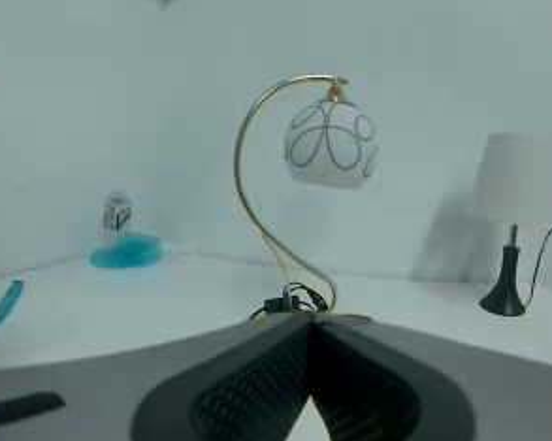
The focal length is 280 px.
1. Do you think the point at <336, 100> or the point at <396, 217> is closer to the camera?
point at <336, 100>
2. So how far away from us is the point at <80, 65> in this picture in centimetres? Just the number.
58.5
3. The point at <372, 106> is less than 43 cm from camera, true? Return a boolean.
false
